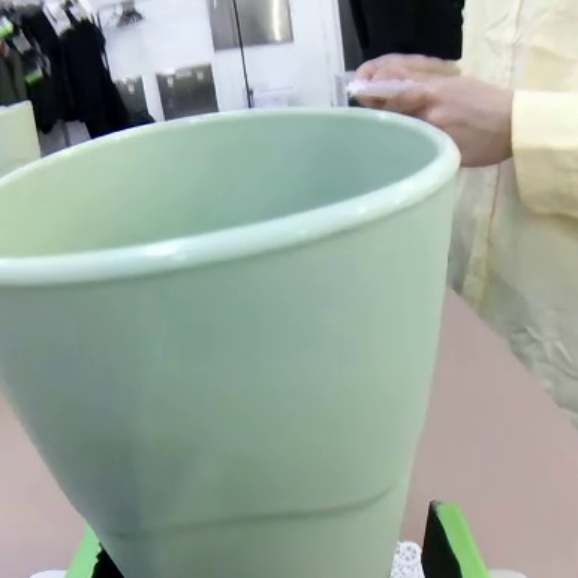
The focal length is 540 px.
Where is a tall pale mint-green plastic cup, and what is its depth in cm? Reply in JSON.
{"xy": [219, 364], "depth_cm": 5.9}
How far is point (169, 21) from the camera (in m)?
3.435
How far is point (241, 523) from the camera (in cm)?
7.6
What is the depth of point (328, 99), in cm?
391.3
